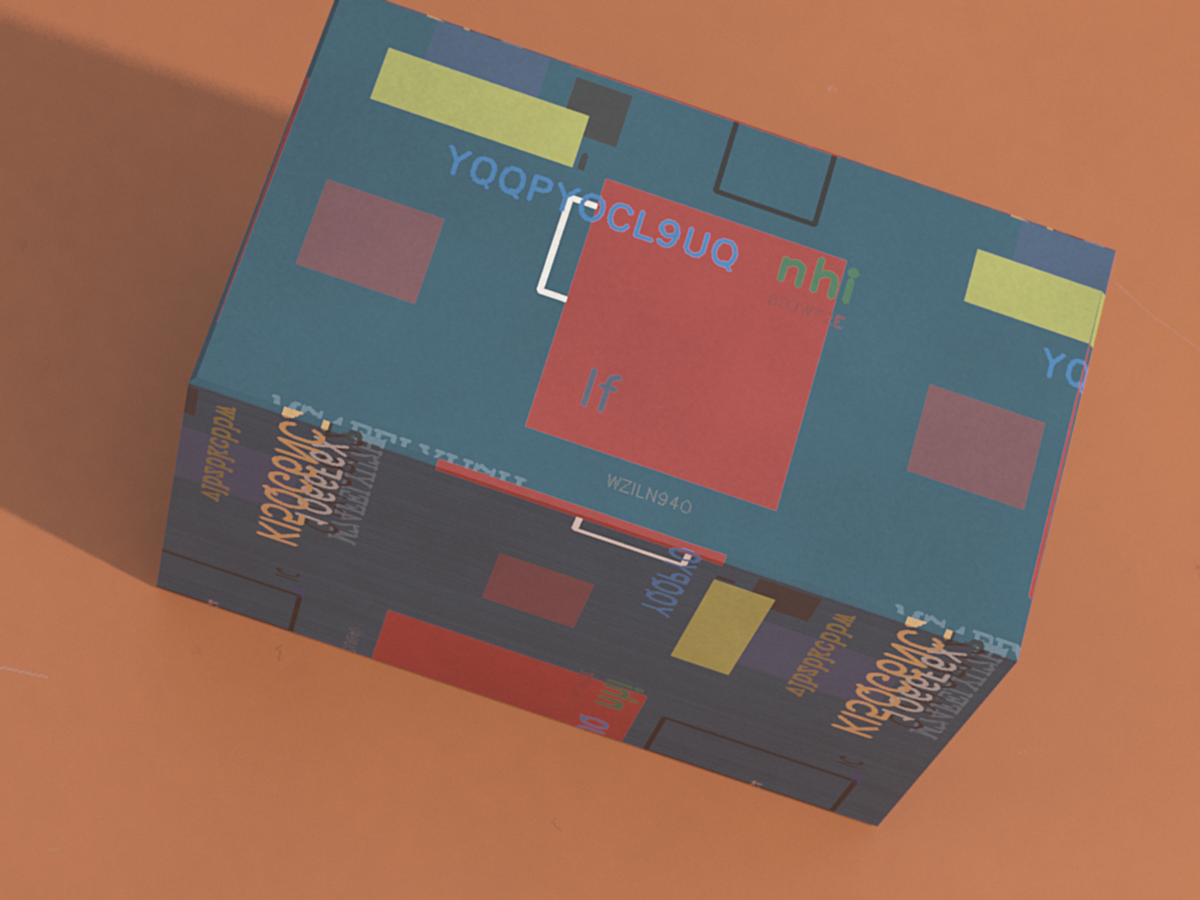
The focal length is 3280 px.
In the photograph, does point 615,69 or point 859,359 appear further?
point 615,69

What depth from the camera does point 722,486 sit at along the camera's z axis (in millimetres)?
446

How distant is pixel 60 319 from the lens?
523 millimetres

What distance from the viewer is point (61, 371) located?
1.703 feet

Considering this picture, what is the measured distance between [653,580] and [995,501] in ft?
0.16

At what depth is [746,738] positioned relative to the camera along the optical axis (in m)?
0.49

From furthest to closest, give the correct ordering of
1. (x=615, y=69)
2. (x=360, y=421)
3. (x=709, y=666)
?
(x=615, y=69) > (x=709, y=666) > (x=360, y=421)

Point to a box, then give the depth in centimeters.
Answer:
(631,413), 44.8 centimeters

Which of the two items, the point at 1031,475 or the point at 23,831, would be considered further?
the point at 23,831

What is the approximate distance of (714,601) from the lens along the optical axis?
1.491ft

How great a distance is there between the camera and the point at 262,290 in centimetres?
44.6

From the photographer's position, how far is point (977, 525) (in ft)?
1.48

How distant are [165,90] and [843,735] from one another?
160 millimetres

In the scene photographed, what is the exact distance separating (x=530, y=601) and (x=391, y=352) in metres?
0.05

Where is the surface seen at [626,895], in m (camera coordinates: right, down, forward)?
(0.004, 0.068, 0.501)

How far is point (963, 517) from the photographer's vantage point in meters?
0.45

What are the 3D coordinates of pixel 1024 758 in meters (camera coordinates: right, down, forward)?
(0.068, 0.049, 0.522)

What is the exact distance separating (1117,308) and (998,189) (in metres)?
0.03
